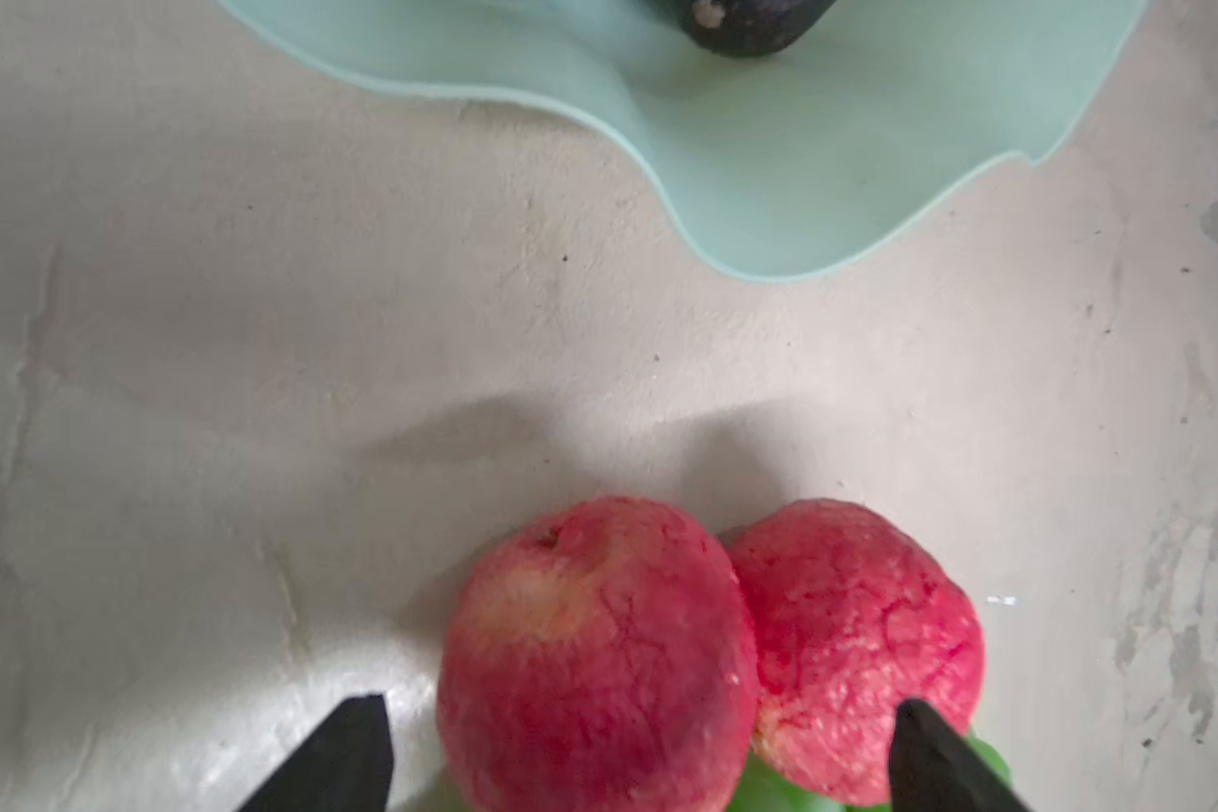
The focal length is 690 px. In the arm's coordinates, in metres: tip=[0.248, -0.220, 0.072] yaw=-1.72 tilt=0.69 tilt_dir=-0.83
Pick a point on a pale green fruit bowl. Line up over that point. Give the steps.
Pale green fruit bowl: pixel (887, 88)
Going straight down, the gripper lands at: (601, 719)
Error right in the image: about 0.067 m
Error up in the image: about 0.103 m
Image right, in the arm's axes = (cos(yaw), sin(yaw)) = (cos(-1.72), sin(-1.72)) = (-0.149, -0.989)
Image up, in the arm's axes = (-sin(yaw), cos(yaw)) = (0.989, -0.149)
Move = error right * image right + error up * image up = 0.067 * (-0.149, -0.989) + 0.103 * (0.989, -0.149) = (0.092, -0.082) m
Target = tip + move = (0.248, -0.220) + (0.092, -0.082) = (0.340, -0.302) m
Distance to move = sqrt(0.092^2 + (-0.082)^2) = 0.123 m
Lined up before moving (within 0.02 m)? 0.123 >= 0.02, so no
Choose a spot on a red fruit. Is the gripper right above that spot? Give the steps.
Red fruit: pixel (600, 690)
Going straight down, the gripper lands at: (601, 719)
Error right in the image: about 0.000 m
Error up in the image: about 0.004 m
Image right, in the arm's axes = (cos(yaw), sin(yaw)) = (cos(-1.72), sin(-1.72)) = (-0.149, -0.989)
Image up, in the arm's axes = (-sin(yaw), cos(yaw)) = (0.989, -0.149)
Move = error right * image right + error up * image up = 0.000 * (-0.149, -0.989) + 0.004 * (0.989, -0.149) = (0.004, -0.001) m
Target = tip + move = (0.248, -0.220) + (0.004, -0.001) = (0.252, -0.221) m
Distance to move = sqrt(0.004^2 + (-0.001)^2) = 0.004 m
Lined up (within 0.02 m)? 0.004 < 0.02, so yes
